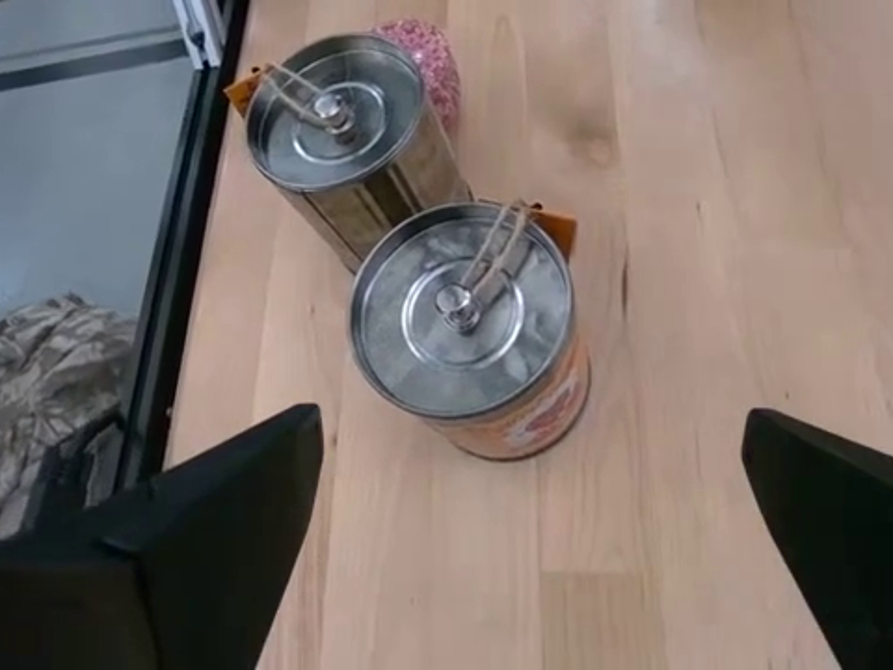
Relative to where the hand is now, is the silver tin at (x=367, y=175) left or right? Left
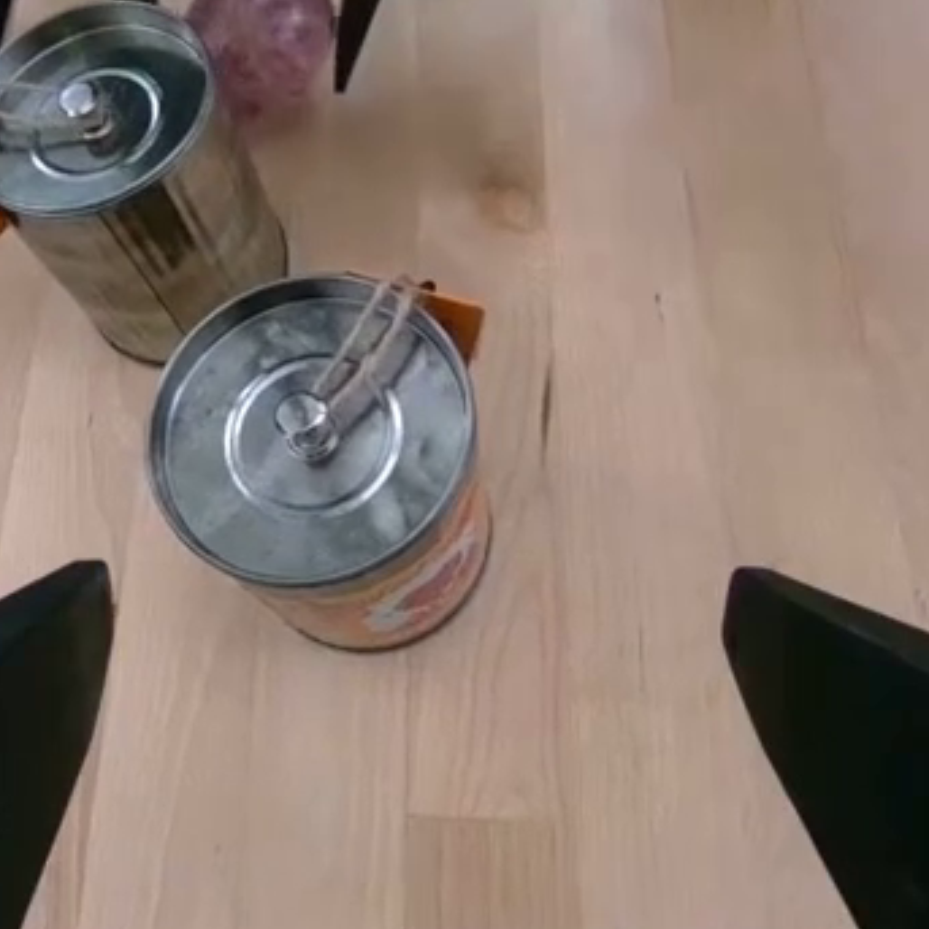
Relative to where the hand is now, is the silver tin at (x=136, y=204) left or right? Left
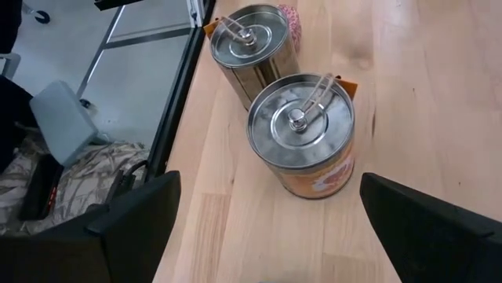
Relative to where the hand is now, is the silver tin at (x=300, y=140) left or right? Right
